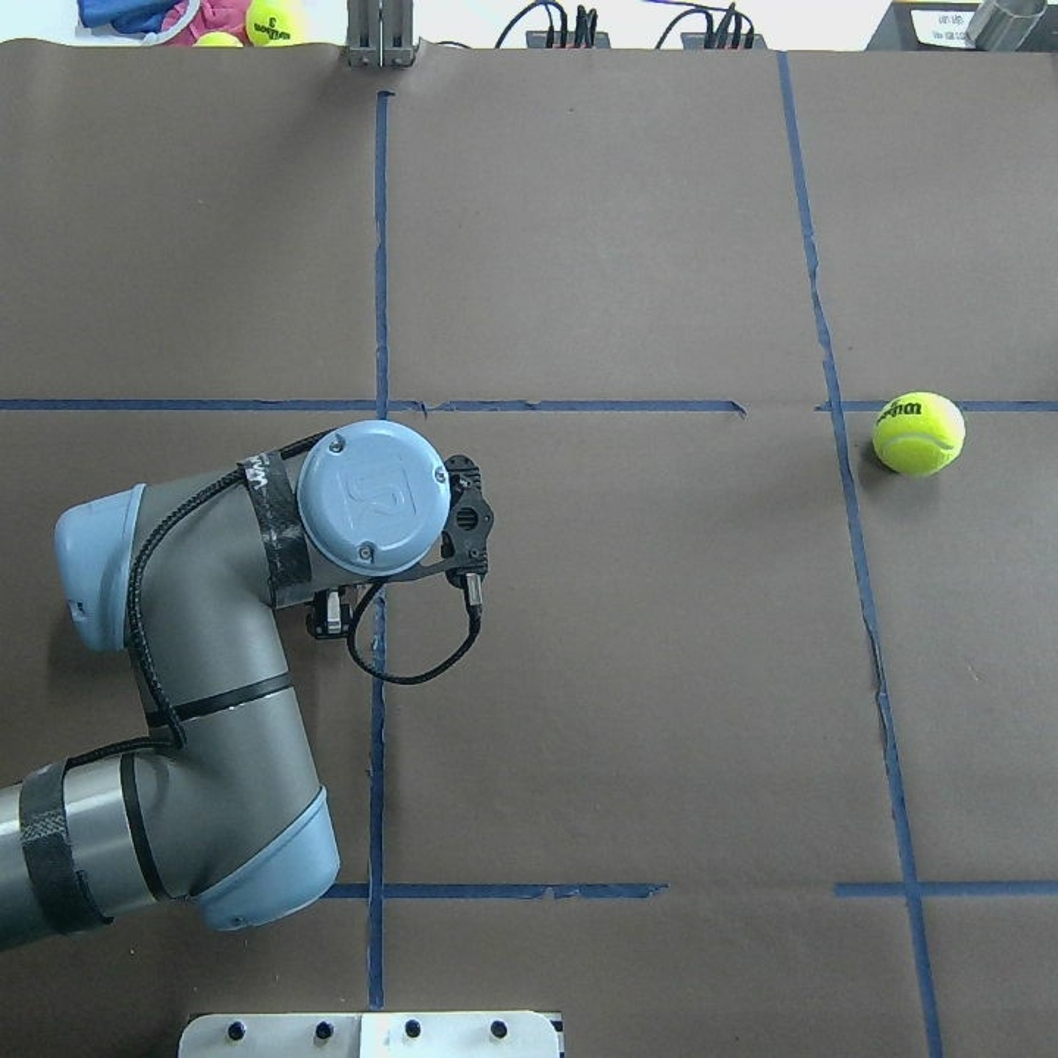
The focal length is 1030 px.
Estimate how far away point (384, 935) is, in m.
0.747
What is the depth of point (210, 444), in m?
0.887
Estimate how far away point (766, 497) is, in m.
0.868
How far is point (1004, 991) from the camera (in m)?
0.737
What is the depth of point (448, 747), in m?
0.793
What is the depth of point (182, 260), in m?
0.945
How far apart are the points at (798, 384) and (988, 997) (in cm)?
49.7
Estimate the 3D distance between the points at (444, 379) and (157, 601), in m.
0.467
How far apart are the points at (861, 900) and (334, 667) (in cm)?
42.9
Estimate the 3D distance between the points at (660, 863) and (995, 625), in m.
0.340
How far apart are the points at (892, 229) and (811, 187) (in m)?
0.085
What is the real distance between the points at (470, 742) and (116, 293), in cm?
51.2
